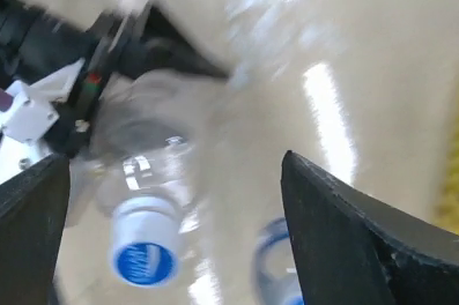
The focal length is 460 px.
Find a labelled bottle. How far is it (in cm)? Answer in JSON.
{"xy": [149, 136], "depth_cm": 22.3}
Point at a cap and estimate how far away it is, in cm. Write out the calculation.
Position in the image: (143, 254)
Edge pixels: (143, 287), (147, 196)
Size in the image = sqrt((147 - 143)^2 + (287 - 196)^2) = 91 px
Actual size: about 3.8 cm
Depth = focal length * actual size / size in the image = 460 * 3.8 / 91 = 19.2 cm
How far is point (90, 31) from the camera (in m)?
0.279
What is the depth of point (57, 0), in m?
0.476
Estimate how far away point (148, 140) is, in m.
0.222
